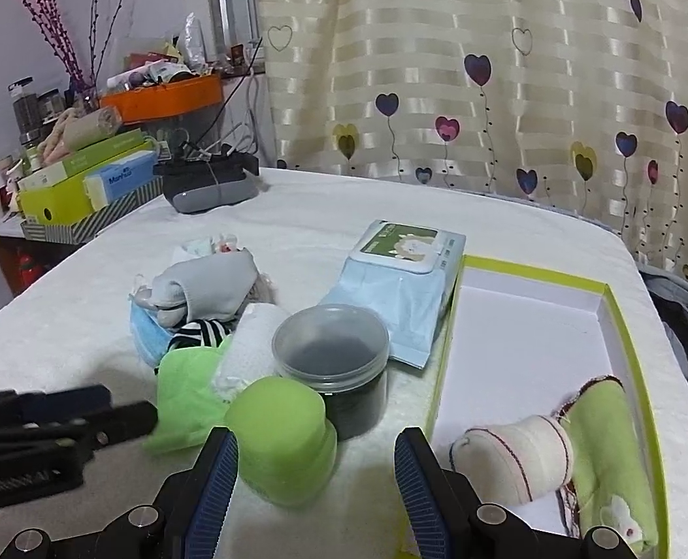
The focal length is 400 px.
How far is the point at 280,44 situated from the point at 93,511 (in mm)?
745

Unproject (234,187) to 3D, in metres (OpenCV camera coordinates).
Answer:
(-0.163, -0.144, 0.588)

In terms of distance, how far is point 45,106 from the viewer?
0.936 m

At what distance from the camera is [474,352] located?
0.301 meters

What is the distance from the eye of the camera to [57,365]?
0.301 metres

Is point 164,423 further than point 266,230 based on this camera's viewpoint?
No

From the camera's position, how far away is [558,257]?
43.9 cm

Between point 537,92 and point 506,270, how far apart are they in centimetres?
46.7

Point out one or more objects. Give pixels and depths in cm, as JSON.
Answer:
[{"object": "green-rimmed box", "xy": [629, 358], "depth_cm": 25.1}, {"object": "white rolled sock", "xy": [518, 454], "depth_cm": 17.2}, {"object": "green jar", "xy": [283, 441], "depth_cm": 17.5}, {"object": "dark jar", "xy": [334, 362], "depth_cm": 22.2}, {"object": "green cloth", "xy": [183, 389], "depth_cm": 25.5}, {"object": "wipes pack", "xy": [399, 285], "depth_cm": 27.9}]

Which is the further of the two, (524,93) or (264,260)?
(524,93)

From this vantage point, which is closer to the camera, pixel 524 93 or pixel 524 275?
pixel 524 275

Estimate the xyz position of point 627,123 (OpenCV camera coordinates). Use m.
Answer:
(0.522, -0.308, 0.564)

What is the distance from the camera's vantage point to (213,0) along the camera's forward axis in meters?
0.793

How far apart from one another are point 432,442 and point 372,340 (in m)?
0.076

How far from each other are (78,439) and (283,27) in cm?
73.2

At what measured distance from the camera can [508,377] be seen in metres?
0.277

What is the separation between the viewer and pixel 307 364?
221 mm

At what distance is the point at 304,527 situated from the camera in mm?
188
